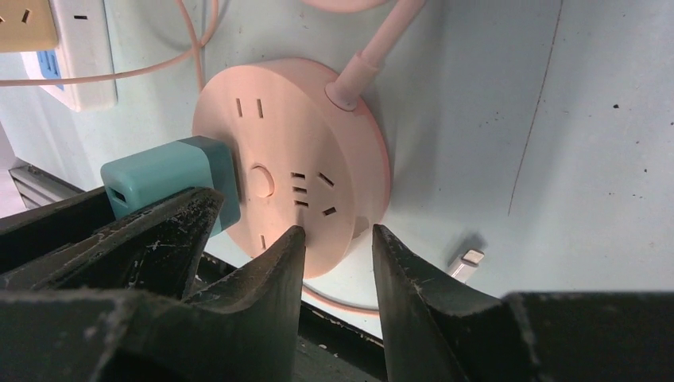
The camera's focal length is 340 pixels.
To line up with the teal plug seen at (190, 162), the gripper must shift left.
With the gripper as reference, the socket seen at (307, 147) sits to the left.
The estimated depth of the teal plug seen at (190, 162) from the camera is 14 cm.
